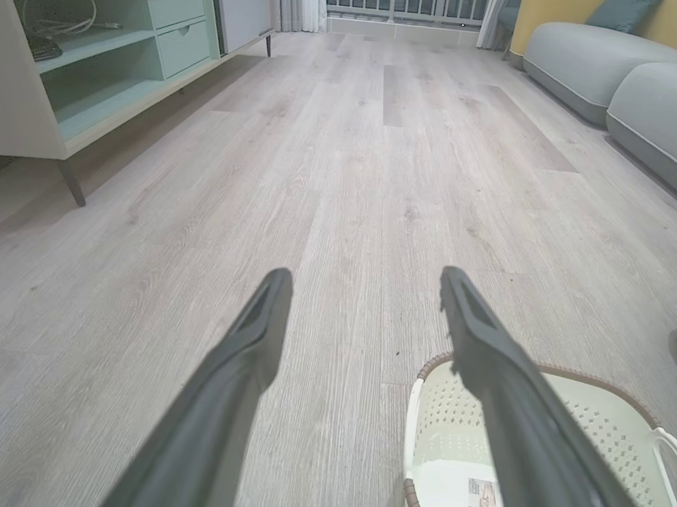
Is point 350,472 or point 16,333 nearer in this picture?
point 350,472

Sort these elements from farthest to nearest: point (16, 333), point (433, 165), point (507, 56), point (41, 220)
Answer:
point (507, 56)
point (433, 165)
point (41, 220)
point (16, 333)

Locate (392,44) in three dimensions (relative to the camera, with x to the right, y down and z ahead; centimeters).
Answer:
(47.6, -189.5, 326.2)

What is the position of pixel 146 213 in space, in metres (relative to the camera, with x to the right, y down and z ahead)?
(-0.504, -0.108, 1.033)

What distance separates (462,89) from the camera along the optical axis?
2168mm

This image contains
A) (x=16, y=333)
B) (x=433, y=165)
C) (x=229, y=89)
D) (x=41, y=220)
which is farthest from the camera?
(x=229, y=89)

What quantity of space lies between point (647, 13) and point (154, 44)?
2729 mm

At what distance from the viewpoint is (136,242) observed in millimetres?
934

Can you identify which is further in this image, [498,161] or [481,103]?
[481,103]

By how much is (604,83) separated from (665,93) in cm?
42.7

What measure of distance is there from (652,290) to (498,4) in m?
3.538

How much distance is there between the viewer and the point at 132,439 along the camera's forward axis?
0.576 m

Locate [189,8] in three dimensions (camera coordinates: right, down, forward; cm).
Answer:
(-54.7, -90.2, 136.5)

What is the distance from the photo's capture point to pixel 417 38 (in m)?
3.480

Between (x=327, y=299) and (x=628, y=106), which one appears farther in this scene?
(x=628, y=106)

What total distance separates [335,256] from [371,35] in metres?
3.464

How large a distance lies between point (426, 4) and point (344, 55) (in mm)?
1544

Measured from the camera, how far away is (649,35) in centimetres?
202.0

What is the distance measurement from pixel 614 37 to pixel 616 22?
0.463 meters

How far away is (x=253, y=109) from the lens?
1.697m

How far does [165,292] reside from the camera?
80.5 cm

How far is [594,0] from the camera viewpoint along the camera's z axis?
2.297 m

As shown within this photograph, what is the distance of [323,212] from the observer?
105.1 cm
